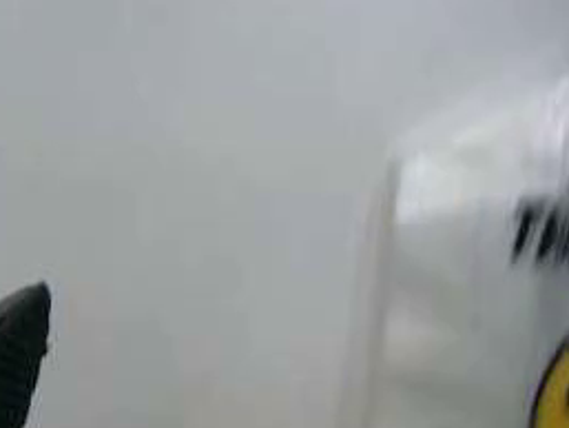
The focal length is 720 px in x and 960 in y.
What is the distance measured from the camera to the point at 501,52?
0.409 metres

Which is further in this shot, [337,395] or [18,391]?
[337,395]

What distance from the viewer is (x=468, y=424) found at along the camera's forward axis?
39.3cm

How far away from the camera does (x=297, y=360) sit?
0.397m

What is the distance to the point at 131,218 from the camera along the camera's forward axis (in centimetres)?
37.2

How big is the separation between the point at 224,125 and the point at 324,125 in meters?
0.054

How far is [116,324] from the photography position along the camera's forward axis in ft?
1.229

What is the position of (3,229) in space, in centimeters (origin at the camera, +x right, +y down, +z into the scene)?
(-13.9, 0.6, 35.9)

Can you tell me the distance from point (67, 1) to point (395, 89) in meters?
0.172

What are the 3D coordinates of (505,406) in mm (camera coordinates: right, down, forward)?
(124, 81, 397)

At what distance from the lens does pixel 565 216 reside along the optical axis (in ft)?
1.323

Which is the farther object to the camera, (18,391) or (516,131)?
(516,131)

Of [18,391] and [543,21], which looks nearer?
[18,391]

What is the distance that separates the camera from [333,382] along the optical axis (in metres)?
0.403

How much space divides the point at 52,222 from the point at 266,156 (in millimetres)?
113

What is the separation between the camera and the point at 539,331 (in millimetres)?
399

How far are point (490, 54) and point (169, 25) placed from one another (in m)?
0.177

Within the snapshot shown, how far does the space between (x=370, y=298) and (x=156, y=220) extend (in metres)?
0.121

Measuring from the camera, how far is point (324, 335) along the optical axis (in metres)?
0.400

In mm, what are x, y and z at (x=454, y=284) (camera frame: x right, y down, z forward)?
(92, 29, 388)

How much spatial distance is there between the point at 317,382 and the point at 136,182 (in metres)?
0.129
